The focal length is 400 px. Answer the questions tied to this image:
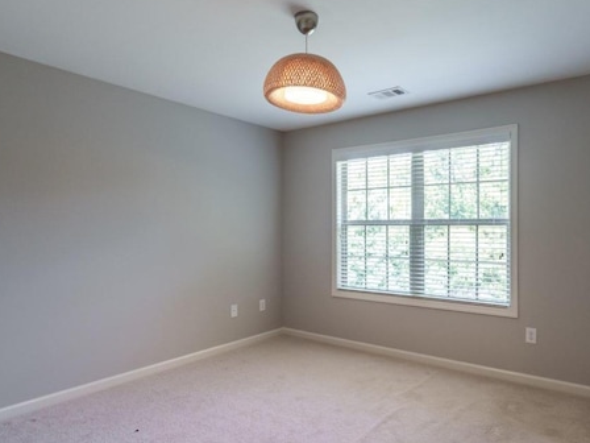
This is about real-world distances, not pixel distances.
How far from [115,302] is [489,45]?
3.41 metres

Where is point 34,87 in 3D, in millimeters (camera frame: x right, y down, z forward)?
(-1812, -937, 3150)

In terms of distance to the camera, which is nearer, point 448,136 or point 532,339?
point 532,339

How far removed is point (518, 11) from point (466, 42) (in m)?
0.41

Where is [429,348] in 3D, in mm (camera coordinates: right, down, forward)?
(1281, 1201, 3613)

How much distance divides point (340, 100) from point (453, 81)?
5.01ft

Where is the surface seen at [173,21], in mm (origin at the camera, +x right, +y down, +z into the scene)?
(-678, -1138, 2469)

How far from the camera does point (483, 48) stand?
8.36 feet

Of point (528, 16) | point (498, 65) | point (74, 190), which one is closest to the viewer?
point (528, 16)

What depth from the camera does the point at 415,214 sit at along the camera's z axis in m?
3.83

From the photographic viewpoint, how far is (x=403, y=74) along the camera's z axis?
306cm

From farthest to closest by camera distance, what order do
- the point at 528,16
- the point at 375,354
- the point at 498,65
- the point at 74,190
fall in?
the point at 375,354
the point at 74,190
the point at 498,65
the point at 528,16

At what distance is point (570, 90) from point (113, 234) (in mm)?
3815

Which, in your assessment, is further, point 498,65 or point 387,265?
point 387,265

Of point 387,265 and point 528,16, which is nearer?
point 528,16

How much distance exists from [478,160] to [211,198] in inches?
102

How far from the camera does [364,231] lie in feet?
14.0

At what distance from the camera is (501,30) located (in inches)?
91.4

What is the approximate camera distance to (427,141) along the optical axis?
371 centimetres

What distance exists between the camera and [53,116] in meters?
3.22

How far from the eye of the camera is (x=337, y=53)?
2.75 metres

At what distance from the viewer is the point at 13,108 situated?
3051mm

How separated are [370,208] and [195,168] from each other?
181cm
